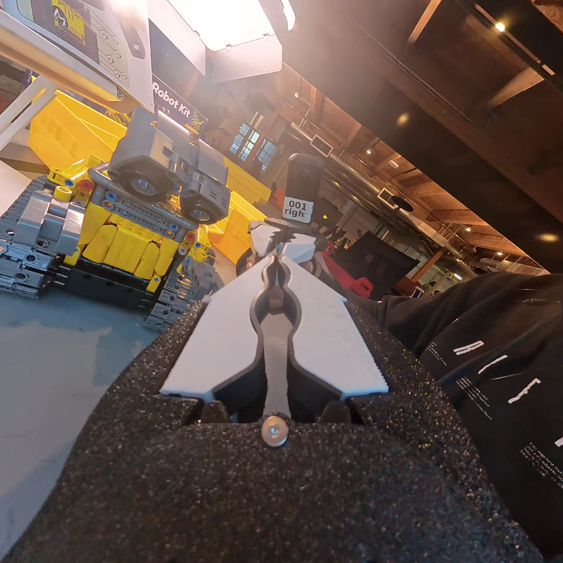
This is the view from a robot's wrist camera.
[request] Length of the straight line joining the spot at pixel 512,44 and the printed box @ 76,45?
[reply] 3369mm
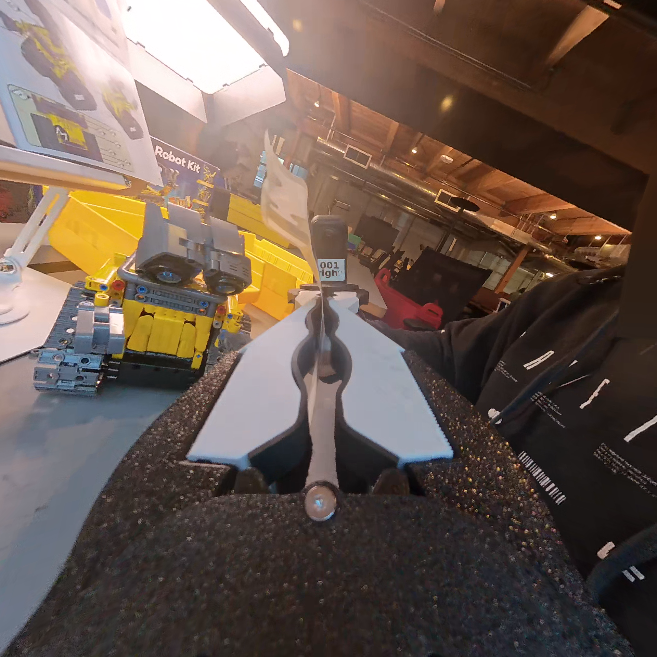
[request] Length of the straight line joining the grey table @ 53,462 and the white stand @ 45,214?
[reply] 279mm
